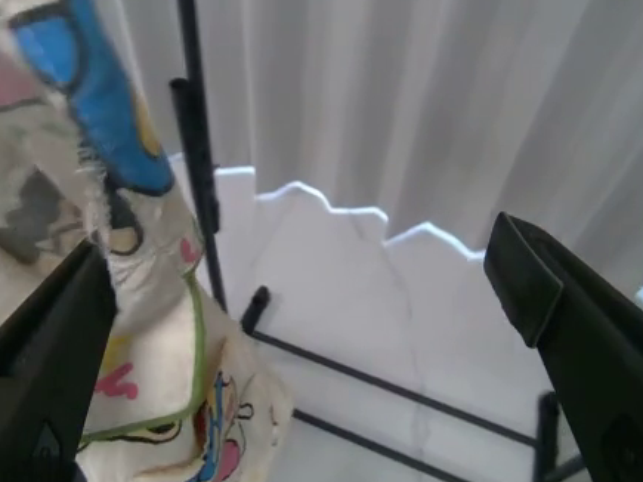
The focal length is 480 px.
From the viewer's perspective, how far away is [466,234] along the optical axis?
4.540 ft

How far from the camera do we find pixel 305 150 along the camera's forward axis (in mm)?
1405

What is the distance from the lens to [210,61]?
4.144 ft

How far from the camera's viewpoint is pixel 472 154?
1199 mm

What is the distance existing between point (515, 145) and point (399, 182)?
309mm

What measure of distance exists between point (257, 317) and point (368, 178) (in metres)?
0.506

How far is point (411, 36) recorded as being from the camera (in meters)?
1.047

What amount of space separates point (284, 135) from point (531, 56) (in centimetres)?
64.3

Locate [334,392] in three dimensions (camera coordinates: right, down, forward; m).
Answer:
(0.025, 0.346, 1.108)

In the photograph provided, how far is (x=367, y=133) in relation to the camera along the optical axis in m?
1.272

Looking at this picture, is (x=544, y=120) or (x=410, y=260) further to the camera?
(x=410, y=260)

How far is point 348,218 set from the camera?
1.428 m

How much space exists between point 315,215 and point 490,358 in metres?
0.601

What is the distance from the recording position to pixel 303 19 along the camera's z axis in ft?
3.645

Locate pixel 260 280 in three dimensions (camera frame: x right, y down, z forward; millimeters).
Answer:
(-168, 104, 1283)

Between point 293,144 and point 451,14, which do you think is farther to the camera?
point 293,144

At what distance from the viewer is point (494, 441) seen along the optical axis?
1.075 m

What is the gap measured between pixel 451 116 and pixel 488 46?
0.593ft

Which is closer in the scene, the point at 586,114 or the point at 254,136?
the point at 586,114

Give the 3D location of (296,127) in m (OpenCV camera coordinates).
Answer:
(-0.076, -0.317, 1.344)

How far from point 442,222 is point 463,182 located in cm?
15.9
